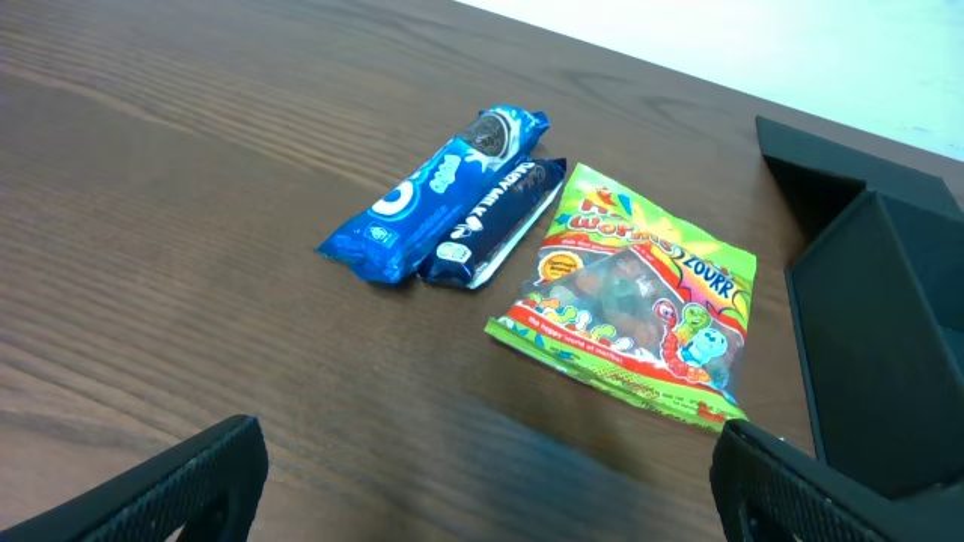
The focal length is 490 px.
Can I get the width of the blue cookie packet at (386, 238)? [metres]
0.037 m
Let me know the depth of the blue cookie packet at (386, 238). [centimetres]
24.8 cm
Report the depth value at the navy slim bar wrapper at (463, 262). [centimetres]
26.2 cm
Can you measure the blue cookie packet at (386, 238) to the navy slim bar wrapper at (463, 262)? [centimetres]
4.3 cm
